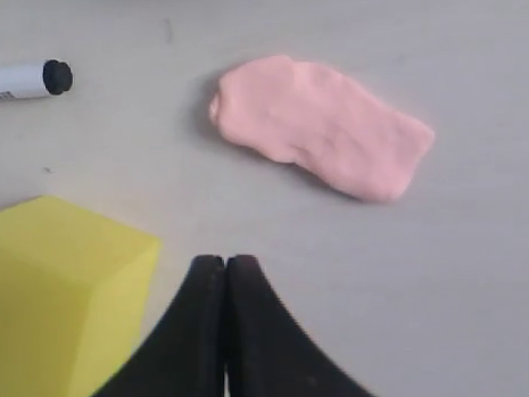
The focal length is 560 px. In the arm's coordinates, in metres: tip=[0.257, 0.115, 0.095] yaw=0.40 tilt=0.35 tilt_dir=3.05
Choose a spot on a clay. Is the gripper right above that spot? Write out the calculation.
Clay: pixel (302, 113)
Where the gripper would land: (303, 176)
Offset right in the image ≈ -0.001 m
Offset up in the image ≈ 0.026 m
Image right, in the arm's axes = (cos(yaw), sin(yaw)) = (cos(0.40), sin(0.40)) = (0.921, 0.389)
Image up, in the arm's axes = (-sin(yaw), cos(yaw)) = (-0.389, 0.921)
Move = offset right × image right + offset up × image up = -0.001 × (0.921, 0.389) + 0.026 × (-0.389, 0.921) = (-0.011, 0.024) m
Target = tip + move = (0.257, 0.115) + (-0.011, 0.024) = (0.246, 0.139) m
Length of the move = √((-0.011)² + 0.024²) = 0.026 m
Lined up (within 0.02 m)? 0.026 ≥ 0.02, so no
